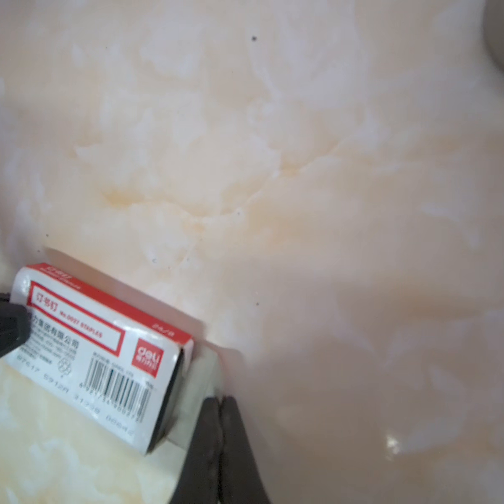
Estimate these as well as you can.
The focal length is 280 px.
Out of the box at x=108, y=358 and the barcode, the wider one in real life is the box.
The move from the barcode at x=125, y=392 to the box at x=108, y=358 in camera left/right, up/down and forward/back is 0.2 in left, 0.4 in up and 0.1 in forward.
